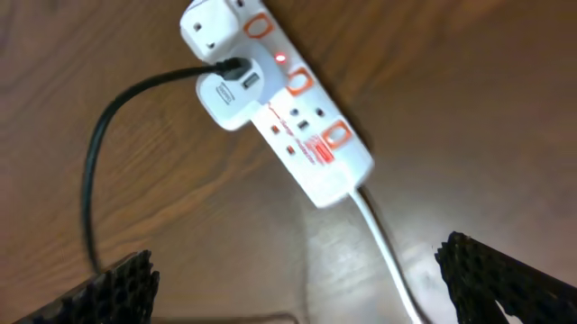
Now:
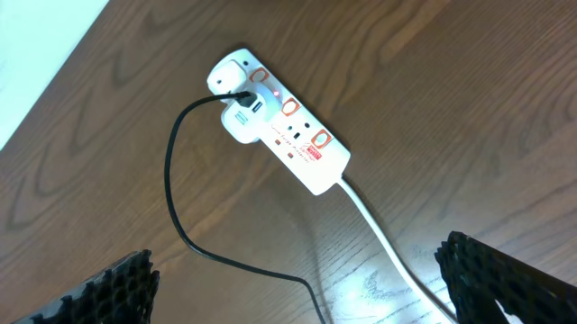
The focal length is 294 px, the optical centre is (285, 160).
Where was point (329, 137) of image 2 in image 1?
[348, 133]
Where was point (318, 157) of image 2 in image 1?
[329, 159]
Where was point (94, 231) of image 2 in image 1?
[35, 197]
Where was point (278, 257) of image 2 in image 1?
[259, 262]
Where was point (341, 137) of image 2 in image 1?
[364, 133]
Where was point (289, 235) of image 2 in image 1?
[276, 240]
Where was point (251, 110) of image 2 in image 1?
[240, 84]
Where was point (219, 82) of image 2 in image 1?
[198, 27]
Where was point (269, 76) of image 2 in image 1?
[273, 28]
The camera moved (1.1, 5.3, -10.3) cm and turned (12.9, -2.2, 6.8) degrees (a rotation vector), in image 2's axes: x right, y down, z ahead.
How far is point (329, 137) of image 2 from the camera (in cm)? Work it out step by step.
In image 1: (348, 133)
Lens distortion: small
Corrected for the turn = (348, 133) rotated by (-12.9, 2.2, -6.8) degrees = (360, 191)
Disparity in y = 191 - 137 = 54 px
Pixels from centre = 191 - 160 = 31 px
Depth = (focal length * move down - pixels from centre * move ahead) / disparity = (294 * 5.3 - 31 * (-10.3)) / 54 = (1558.2 - (-319.3)) / 54 = 1877.5 / 54 = 34.8 cm
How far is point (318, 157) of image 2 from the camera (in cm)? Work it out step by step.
In image 1: (329, 159)
Lens distortion: small
Corrected for the turn = (329, 159) rotated by (-12.9, 2.2, -6.8) degrees = (345, 220)
Disparity in y = 220 - 157 = 63 px
Pixels from centre = 220 - 160 = 60 px
Depth = (focal length * move down - pixels from centre * move ahead) / disparity = (294 * 5.3 - 60 * (-10.3)) / 63 = (1558.2 - (-618)) / 63 = 2176.2 / 63 = 34.5 cm
